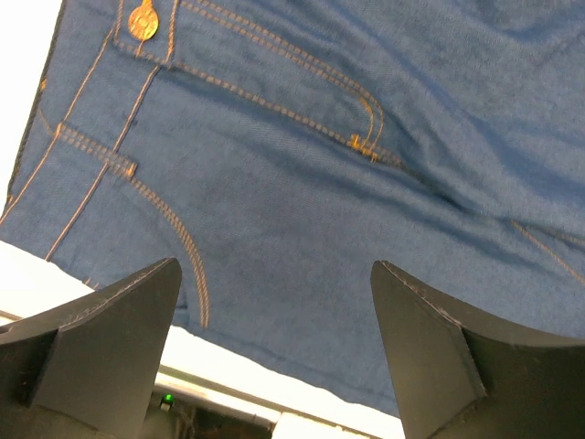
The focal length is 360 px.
How far ahead of the fingertips is the blue cloth located at 281,145, measured along the gripper's pointing direction?
Answer:
13.2 centimeters.
Are the gripper and the blue cloth located at 281,145 aligned to within 2.8 centimeters? Write 1 for yes and 0 for no.
Answer:
0
